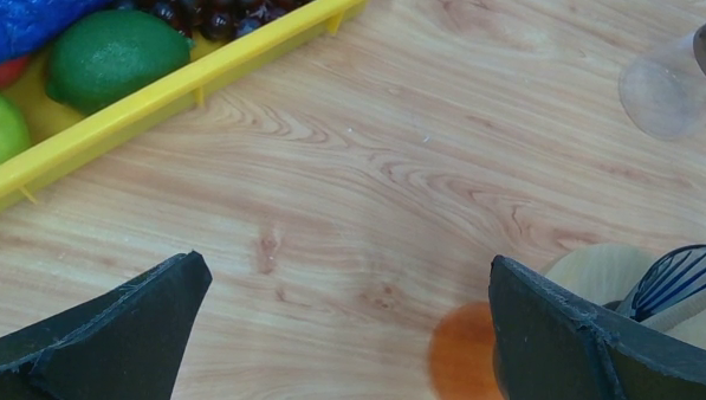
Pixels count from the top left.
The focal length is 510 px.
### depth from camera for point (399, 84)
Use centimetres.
About 42.9 cm from the camera.

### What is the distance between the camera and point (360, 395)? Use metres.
The depth is 0.344 m.

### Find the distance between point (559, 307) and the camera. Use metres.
Approximately 0.103 m.

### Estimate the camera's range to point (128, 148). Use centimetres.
35.1 cm.

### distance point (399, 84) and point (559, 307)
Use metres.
Around 0.347 m, point to point.

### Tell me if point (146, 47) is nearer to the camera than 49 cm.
yes

